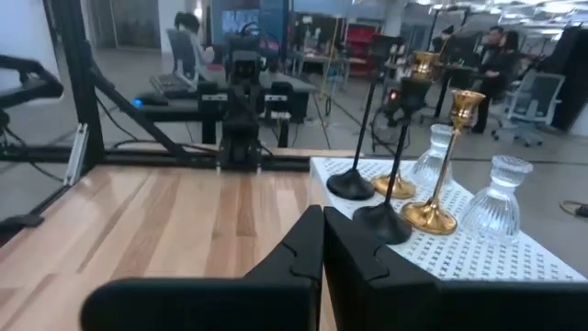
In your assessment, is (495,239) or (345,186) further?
(345,186)

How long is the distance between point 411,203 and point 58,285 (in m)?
0.489

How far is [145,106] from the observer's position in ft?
3.466

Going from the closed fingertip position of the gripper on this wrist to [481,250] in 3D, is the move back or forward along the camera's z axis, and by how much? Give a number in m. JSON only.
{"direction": "forward", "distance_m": 0.213}

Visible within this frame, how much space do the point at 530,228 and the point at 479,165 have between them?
119.7 cm

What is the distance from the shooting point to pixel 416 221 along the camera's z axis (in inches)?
13.86

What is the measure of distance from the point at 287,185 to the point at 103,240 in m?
0.397

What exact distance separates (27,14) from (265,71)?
13.364ft

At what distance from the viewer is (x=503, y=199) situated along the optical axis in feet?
1.092

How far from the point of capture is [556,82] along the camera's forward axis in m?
4.016

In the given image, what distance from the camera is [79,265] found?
44.3 centimetres

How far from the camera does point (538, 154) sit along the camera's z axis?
3.836m

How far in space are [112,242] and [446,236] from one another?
50.4cm

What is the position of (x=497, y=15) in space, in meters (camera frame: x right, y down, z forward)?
(3.003, -2.258, 4.391)

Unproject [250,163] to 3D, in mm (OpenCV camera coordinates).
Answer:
(-117, -12, 788)

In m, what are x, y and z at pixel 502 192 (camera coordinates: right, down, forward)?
(0.234, 0.028, 0.335)

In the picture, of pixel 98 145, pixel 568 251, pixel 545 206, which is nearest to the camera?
pixel 98 145

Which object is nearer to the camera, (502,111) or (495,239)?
(495,239)

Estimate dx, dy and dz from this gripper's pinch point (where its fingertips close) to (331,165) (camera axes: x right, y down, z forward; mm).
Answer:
(50, -21, 388)

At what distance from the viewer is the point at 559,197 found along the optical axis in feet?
9.255

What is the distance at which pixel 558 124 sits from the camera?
4.622m

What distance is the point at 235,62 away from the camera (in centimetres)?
59.5

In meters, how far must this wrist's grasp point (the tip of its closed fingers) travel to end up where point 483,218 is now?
0.310

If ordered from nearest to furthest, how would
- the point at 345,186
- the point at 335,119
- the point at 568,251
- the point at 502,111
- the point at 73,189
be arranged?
1. the point at 345,186
2. the point at 73,189
3. the point at 568,251
4. the point at 335,119
5. the point at 502,111

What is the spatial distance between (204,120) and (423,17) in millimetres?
4622

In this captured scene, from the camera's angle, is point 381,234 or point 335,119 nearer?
point 381,234

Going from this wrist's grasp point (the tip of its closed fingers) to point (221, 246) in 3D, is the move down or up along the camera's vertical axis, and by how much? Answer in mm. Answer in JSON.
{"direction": "down", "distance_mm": 118}
